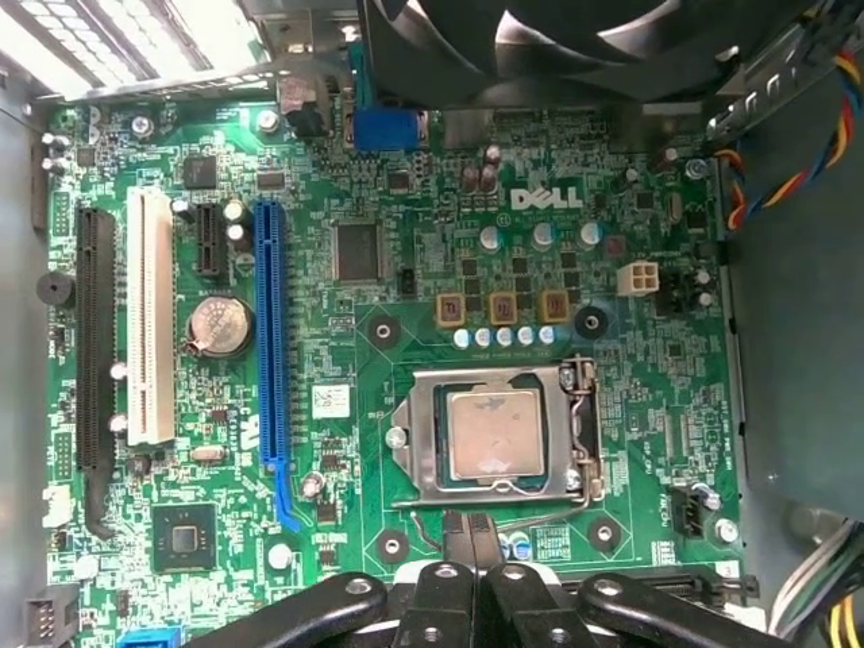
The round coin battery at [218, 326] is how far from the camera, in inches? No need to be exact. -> 7 in
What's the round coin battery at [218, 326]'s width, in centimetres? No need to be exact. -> 2 cm
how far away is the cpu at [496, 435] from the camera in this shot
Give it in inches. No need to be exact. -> 7 in
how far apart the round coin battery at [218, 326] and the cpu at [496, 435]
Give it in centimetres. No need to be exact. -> 10 cm
